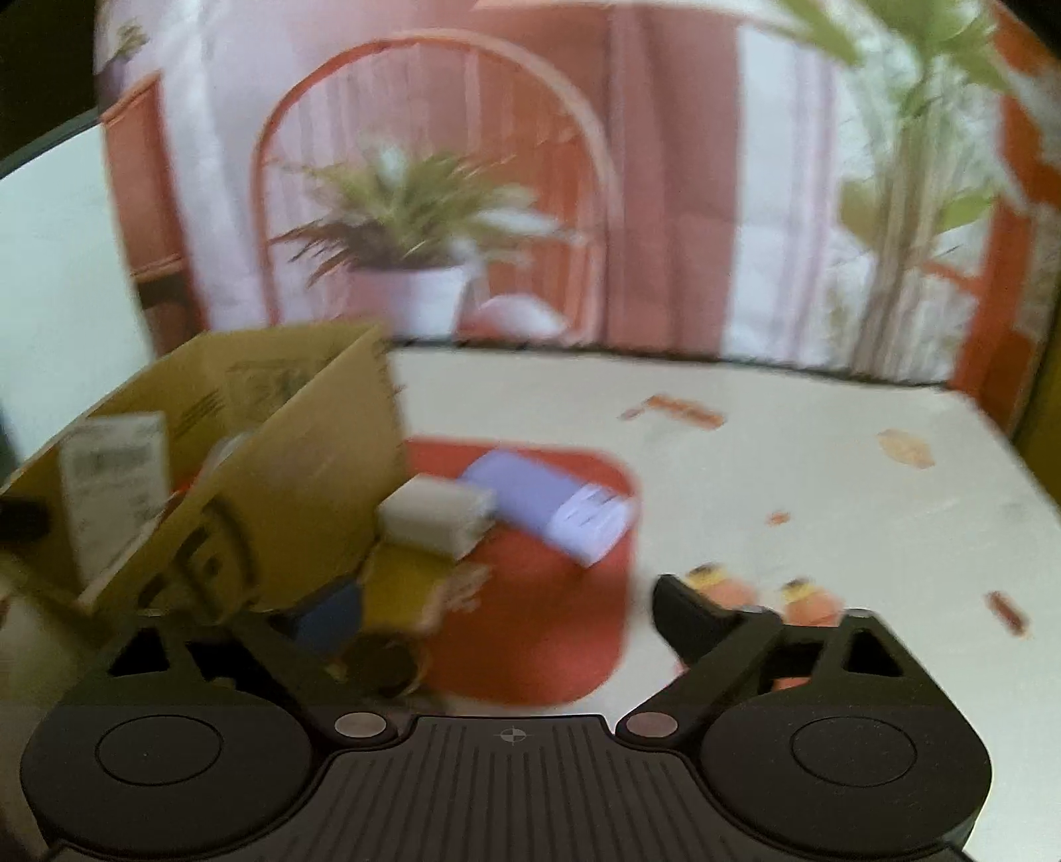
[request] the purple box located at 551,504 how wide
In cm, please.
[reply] 3.9 cm.
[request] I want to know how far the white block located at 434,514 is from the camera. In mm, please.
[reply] 241 mm.
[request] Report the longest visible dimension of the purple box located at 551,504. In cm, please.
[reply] 9.2 cm.
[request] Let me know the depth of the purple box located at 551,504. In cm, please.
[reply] 24.6 cm.
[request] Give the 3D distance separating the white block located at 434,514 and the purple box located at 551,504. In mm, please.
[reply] 58 mm.
